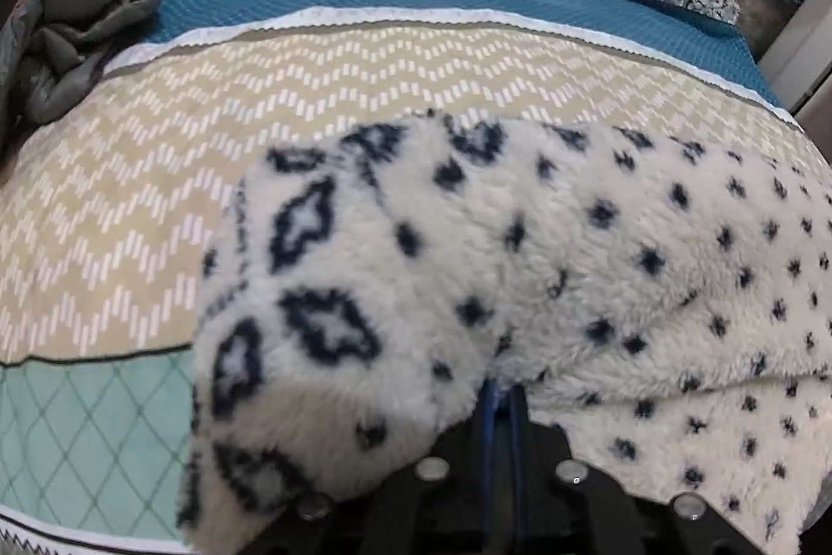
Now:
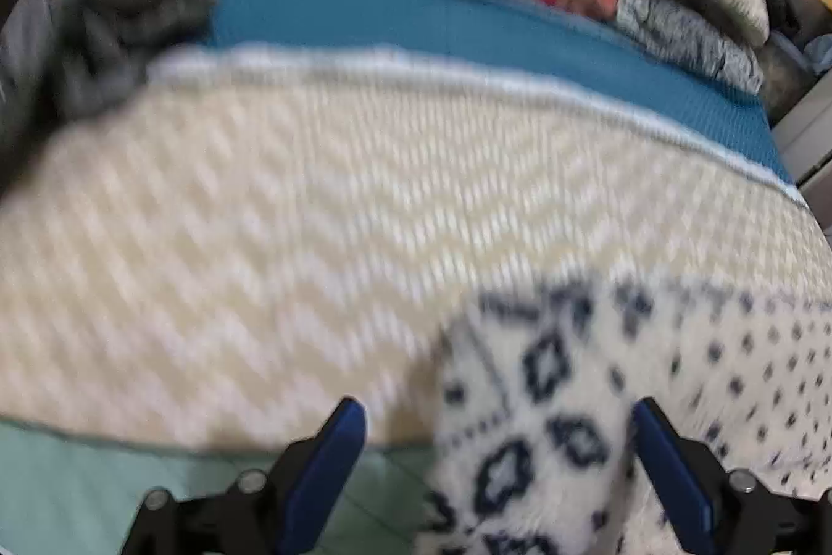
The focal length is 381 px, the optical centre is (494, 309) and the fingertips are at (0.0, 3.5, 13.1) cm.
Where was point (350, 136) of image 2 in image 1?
[264, 72]
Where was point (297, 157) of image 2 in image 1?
[214, 98]
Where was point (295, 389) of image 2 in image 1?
[169, 287]
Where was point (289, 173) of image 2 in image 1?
[205, 112]
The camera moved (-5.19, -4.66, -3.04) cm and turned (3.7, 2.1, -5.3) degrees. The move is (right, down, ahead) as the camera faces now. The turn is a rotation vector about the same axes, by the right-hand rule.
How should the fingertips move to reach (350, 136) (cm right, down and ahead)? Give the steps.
Match in image 1: (264, 72)
Lens distortion: too large to triangulate
Estimated depth ~ 22.8 cm
Right of the camera ~ -9.8 cm
Down from the camera ~ -11.8 cm
Offset = (right, down, depth) - fingertips = (-9.8, -11.8, 22.8) - (0.0, 3.5, 13.1) = (-9.8, -15.3, 9.7) cm
Would closing now pinch that exact spot? no
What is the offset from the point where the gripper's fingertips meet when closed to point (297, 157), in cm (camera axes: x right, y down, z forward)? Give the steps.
Match in image 1: (214, 98)
Lens distortion: too large to triangulate
Estimated depth ~ 20.7 cm
Right of the camera ~ -12.7 cm
Down from the camera ~ -9.8 cm
Offset = (right, down, depth) - fingertips = (-12.7, -9.8, 20.7) - (0.0, 3.5, 13.1) = (-12.7, -13.3, 7.6) cm
Would closing now pinch that exact spot? no
